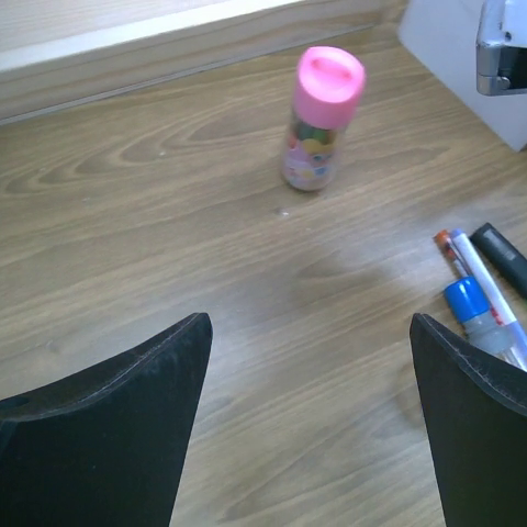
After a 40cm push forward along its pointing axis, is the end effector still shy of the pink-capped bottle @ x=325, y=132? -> no
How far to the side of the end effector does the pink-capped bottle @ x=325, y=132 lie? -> 0.5cm to the right
